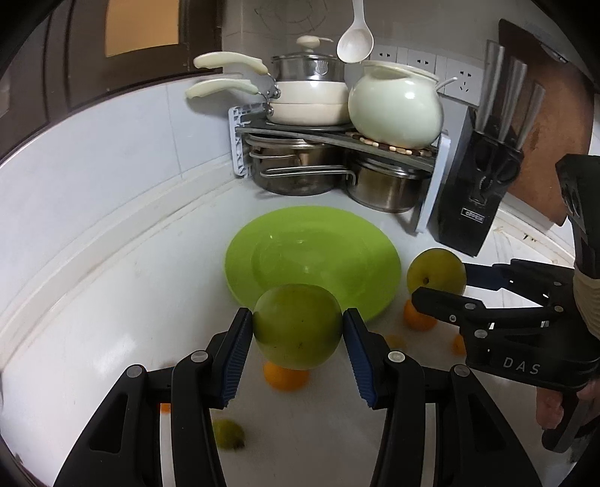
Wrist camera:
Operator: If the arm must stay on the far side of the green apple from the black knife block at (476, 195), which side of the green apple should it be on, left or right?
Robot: Left.
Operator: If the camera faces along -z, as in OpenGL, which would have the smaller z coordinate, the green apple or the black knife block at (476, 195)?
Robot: The black knife block.
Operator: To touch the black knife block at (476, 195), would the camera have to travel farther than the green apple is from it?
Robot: Yes.
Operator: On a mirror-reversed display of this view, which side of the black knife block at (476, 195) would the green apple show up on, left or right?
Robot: Right.
